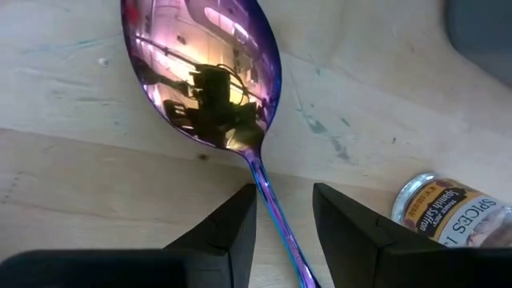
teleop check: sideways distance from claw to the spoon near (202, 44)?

2.6 centimeters to the left

